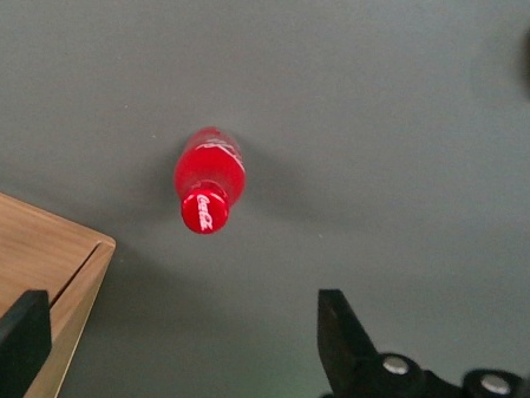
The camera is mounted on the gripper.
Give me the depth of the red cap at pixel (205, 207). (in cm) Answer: 25.6 cm or so.
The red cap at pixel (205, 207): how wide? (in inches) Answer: The red cap at pixel (205, 207): about 1.0 in.
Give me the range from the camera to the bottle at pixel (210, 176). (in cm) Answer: Close to 29.0 cm.
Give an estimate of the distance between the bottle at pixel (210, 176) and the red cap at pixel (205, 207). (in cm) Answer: 3.7 cm or so.
